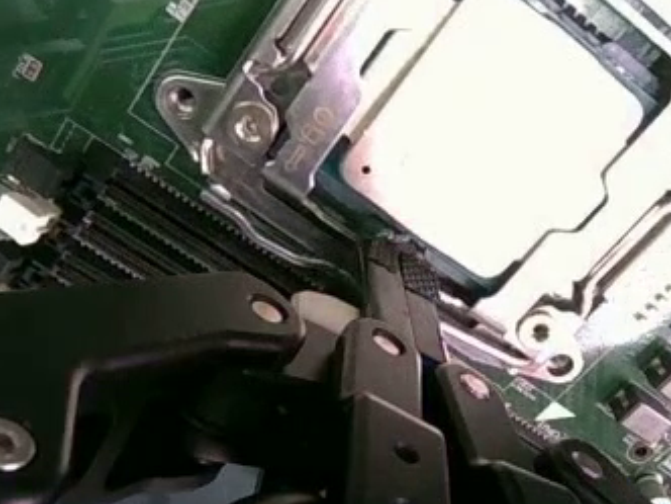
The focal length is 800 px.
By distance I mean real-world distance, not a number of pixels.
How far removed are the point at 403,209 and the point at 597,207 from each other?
1.40 inches

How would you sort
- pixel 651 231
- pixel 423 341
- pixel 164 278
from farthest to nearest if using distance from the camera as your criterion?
pixel 651 231 > pixel 423 341 > pixel 164 278

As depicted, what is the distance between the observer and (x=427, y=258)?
0.158 metres

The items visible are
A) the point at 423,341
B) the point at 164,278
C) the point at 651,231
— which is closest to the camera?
the point at 164,278

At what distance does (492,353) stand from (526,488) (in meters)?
0.070

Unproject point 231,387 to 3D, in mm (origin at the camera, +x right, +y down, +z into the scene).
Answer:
(-14, 18, 107)

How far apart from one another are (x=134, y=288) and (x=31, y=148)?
0.150 feet

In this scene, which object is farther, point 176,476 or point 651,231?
point 651,231

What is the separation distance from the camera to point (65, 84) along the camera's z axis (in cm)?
14.7

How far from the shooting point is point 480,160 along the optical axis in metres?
0.144

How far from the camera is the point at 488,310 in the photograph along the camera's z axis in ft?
0.515

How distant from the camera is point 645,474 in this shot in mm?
182

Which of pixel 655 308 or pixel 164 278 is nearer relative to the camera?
pixel 164 278

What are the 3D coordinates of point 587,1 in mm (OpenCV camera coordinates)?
(42, -42, 138)

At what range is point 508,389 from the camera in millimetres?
173

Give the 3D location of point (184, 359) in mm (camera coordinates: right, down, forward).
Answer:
(-19, 13, 99)

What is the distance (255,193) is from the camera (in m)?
0.152

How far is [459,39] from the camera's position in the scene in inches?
5.37

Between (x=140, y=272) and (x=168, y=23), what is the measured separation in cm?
4.8

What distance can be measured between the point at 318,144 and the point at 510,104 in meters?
0.034

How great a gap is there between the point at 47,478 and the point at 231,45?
0.306 feet

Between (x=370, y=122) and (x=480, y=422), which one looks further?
(x=370, y=122)

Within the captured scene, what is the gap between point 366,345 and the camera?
0.386 ft
